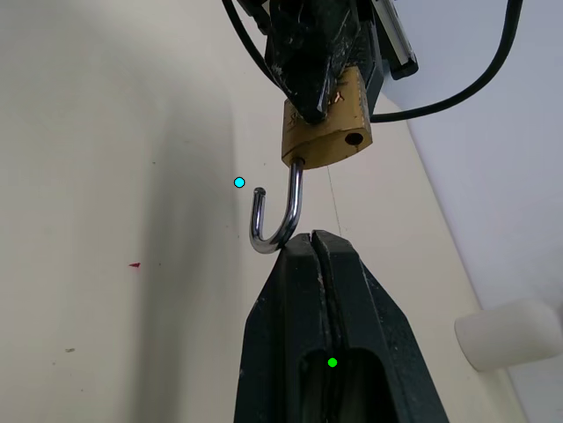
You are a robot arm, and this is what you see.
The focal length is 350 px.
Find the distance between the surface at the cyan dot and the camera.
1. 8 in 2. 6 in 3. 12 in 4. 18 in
3.
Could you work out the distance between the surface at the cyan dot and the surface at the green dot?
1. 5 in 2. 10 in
2.
